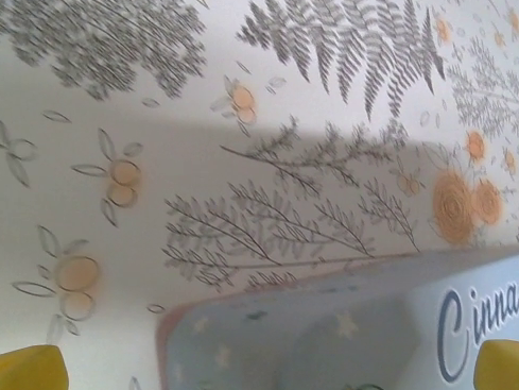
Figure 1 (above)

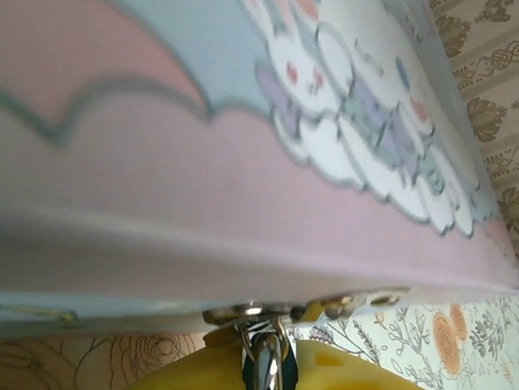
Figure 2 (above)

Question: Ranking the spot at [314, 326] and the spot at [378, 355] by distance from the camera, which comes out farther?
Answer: The spot at [378, 355].

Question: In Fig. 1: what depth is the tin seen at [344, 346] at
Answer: Approximately 8.6 centimetres.

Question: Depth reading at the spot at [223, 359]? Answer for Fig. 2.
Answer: Approximately 8.0 centimetres.

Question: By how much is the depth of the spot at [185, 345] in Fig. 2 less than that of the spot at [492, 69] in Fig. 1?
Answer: 19.9 centimetres.

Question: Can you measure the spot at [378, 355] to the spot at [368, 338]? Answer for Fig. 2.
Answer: Approximately 1.0 centimetres.

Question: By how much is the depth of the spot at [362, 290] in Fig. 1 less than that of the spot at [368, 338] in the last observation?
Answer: 7.8 centimetres.

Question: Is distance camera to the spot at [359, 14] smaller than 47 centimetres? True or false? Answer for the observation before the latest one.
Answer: True.

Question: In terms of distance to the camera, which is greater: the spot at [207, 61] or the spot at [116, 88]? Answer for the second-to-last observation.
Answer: The spot at [207, 61].

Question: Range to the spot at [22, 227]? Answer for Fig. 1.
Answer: Approximately 12.4 centimetres.

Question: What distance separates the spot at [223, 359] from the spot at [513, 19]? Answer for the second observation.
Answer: Approximately 68.0 centimetres.

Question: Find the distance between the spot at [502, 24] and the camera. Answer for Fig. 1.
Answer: Approximately 33.3 centimetres.

